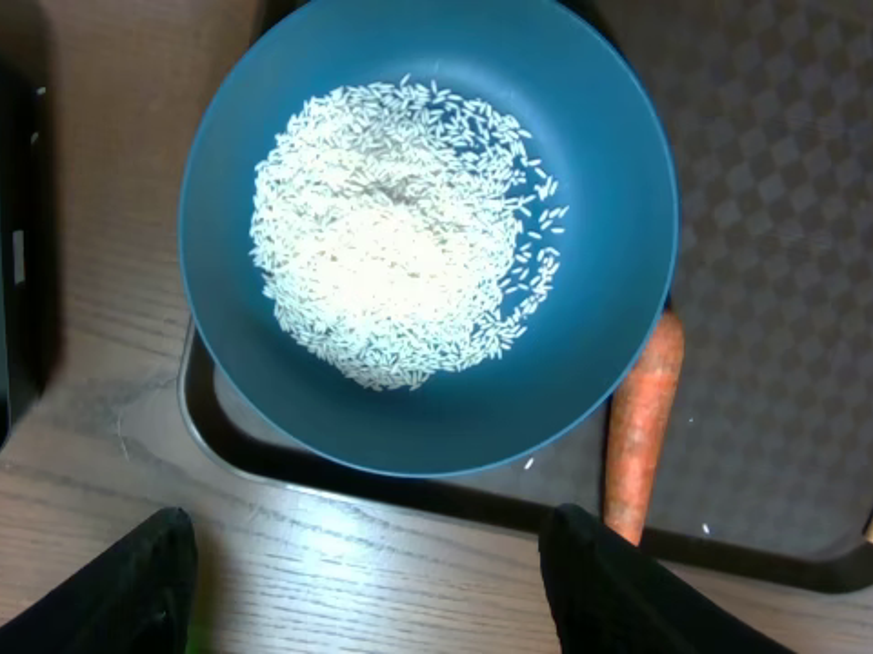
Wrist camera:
[request] Report the horizontal and vertical correction that brings the gripper in line with the black tray near (x=795, y=88). In millimetres, please. Answer in a sentence.
[reply] Translate 204 millimeters right and 52 millimeters up.
[request] Which direction and how far sideways to align the fingertips with the blue bowl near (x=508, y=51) (millimetres)? Tell me briefly.
[reply] About 59 millimeters right.
[request] Where does the carrot sit laterally compared with the fingertips (millimetres)? Tell me briefly.
[reply] From here, 131 millimeters right.
[request] The blue bowl - up or down from the gripper axis in the wrist image? Answer in a sentence.
[reply] I'd say up.
[request] The black tray near (x=795, y=88): still ahead of the fingertips after they advance 520 millimeters in the direction they face? (yes/no)
[reply] No
